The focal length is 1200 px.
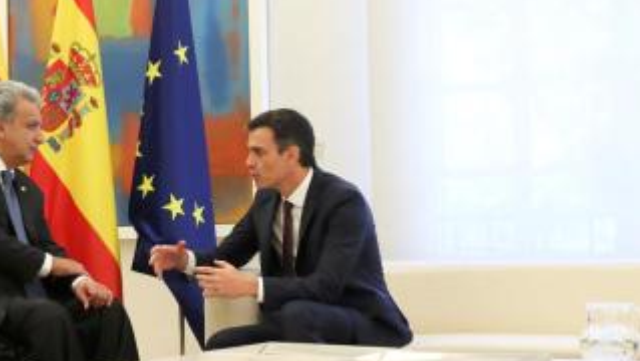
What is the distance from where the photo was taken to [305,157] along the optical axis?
374cm

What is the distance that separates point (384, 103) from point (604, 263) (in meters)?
1.51

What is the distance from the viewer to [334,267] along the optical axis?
3508 millimetres

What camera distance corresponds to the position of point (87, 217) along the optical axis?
445 cm

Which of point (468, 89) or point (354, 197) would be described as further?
point (468, 89)

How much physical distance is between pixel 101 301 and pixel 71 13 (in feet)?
5.37

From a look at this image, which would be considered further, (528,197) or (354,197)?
(528,197)

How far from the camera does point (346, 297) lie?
3.59 m

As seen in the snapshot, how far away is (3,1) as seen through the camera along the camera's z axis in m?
5.92

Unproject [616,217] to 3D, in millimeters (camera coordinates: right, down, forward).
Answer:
(1198, 154, 4965)

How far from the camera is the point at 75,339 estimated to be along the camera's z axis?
3.24 metres

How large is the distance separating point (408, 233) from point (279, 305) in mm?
1871

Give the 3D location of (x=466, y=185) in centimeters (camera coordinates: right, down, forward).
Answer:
(62, 2, 520)

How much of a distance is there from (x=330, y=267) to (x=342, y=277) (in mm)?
46

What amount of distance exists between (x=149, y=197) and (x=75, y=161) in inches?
14.2

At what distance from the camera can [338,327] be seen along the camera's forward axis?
342 centimetres

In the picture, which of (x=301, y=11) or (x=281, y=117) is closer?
(x=281, y=117)

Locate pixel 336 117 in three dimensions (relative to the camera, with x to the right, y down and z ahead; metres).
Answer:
(0.07, -0.27, 5.22)

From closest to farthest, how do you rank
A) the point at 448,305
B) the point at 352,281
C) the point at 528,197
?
the point at 352,281, the point at 448,305, the point at 528,197

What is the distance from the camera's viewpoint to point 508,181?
16.8 ft

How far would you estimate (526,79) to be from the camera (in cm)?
511

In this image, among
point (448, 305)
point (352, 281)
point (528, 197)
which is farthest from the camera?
point (528, 197)

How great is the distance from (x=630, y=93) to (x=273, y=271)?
6.36 feet
